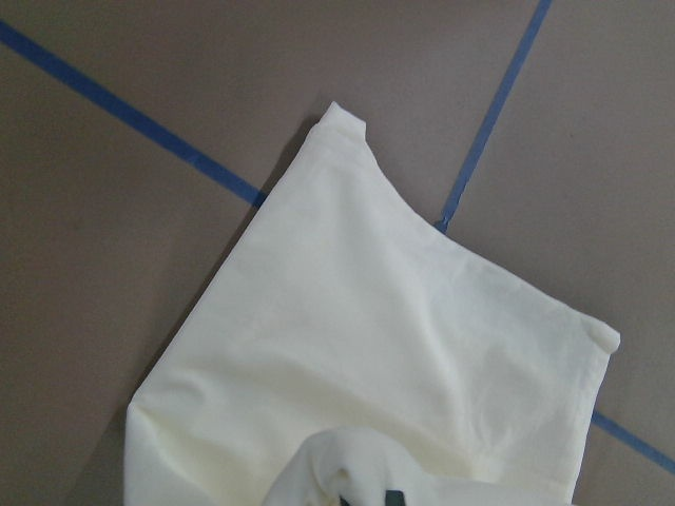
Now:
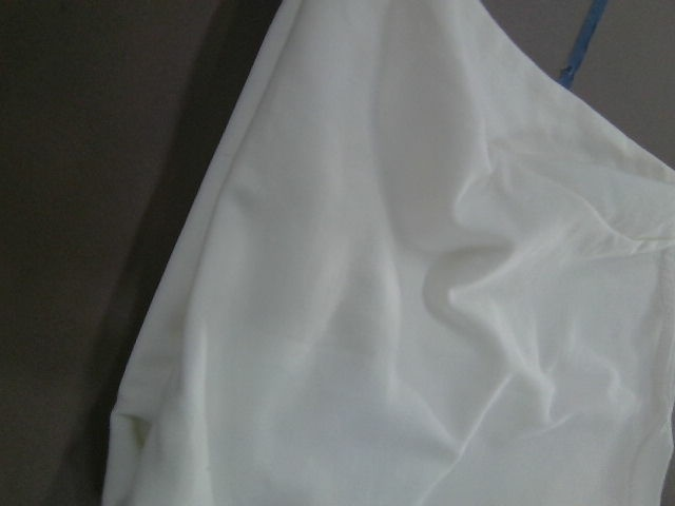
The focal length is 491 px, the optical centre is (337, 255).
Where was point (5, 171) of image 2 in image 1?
[24, 316]
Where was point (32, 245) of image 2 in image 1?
[37, 362]
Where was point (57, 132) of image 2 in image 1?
[58, 290]
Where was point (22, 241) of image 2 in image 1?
[31, 360]
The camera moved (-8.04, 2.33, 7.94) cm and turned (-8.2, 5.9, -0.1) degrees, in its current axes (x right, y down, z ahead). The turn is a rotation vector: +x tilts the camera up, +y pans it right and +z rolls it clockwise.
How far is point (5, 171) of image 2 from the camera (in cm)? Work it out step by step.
In image 1: (24, 316)
Lens distortion: small
With the camera's turn undone = (24, 316) rotated by (8.2, -5.9, 0.1) degrees = (-50, 247)
Shift in y = 247 - 171 = 76 px
Pixels from centre = 247 - 255 = -8 px
Depth = (focal length * move down - pixels from centre * move ahead) / shift = (491 * 2.33 - (-8) * 7.94) / 76 = (1144.03 - (-63.52)) / 76 = 1207.55 / 76 = 15.9 cm
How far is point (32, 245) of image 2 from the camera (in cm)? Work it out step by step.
In image 1: (37, 362)
Lens distortion: small
With the camera's turn undone = (37, 362) rotated by (8.2, -5.9, 0.1) degrees = (-30, 295)
Shift in x = -30 - 32 = -62 px
Pixels from centre = -30 - 337 = -367 px
Depth = (focal length * move right - pixels from centre * move ahead) / shift = (491 * (-8.04) - (-367) * 7.94) / (-62) = (-3947.64 - (-2913.98)) / (-62) = -1033.66 / (-62) = 16.7 cm
